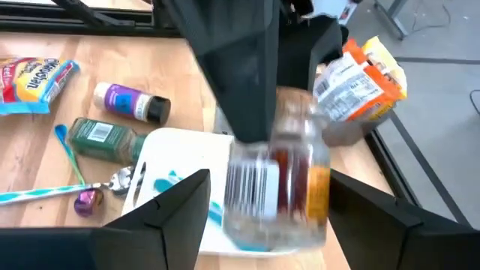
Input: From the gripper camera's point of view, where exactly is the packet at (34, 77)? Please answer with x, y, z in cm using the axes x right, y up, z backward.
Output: (-30.5, 8.7, -35.3)
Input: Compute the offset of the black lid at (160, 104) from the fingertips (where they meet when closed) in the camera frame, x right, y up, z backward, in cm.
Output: (-13.6, 6.8, -26.9)
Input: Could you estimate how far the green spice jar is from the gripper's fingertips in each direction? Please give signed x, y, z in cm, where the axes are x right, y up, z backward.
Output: (-19.6, 1.2, -21.6)
